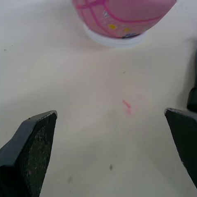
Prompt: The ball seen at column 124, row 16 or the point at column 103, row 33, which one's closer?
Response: That would be the ball seen at column 124, row 16.

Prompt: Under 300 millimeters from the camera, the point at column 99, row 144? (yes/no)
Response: Yes.

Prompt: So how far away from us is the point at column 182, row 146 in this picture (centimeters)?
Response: 8.5 centimeters or so.

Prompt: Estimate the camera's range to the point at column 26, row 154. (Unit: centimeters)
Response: Depth: 6.0 centimeters.

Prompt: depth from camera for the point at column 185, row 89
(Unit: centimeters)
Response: 21.1 centimeters or so.

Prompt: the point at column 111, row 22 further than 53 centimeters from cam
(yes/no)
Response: No.

